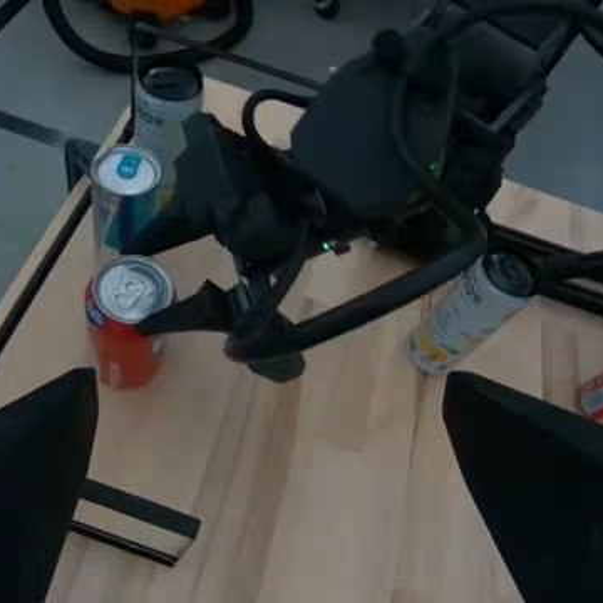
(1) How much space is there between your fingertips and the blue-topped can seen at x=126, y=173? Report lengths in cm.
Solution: 33.9
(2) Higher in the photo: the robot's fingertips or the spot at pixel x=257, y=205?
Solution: the spot at pixel x=257, y=205
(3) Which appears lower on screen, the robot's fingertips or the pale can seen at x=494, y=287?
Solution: the robot's fingertips
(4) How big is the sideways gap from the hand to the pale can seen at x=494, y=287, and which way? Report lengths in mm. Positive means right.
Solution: +203
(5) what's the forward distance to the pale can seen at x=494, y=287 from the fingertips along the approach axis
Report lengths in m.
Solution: 0.331
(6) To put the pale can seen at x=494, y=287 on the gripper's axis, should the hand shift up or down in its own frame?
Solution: down
